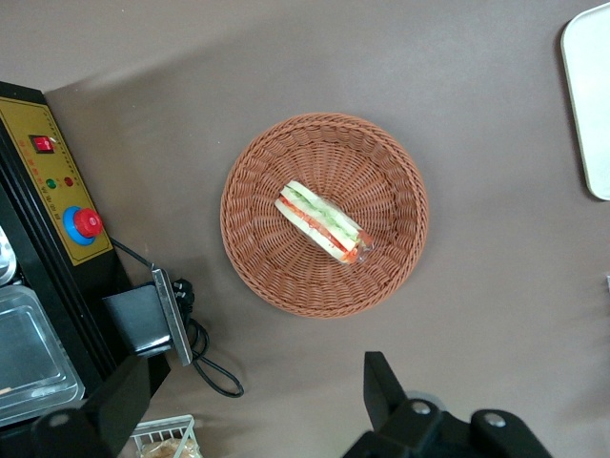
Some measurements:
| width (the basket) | 0.292 meters |
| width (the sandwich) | 0.051 meters |
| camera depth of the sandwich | 0.476 meters |
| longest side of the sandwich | 0.140 meters |
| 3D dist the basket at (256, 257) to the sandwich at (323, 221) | 0.145 meters |
